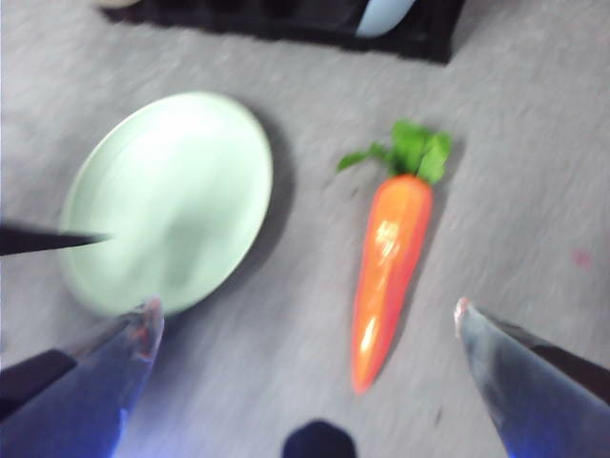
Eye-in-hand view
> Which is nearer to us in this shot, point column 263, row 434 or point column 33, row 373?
Closer: point column 33, row 373
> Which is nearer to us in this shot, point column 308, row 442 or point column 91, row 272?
Closer: point column 308, row 442
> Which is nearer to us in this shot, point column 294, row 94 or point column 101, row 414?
Closer: point column 101, row 414
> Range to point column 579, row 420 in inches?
Estimated at 3.0 in.
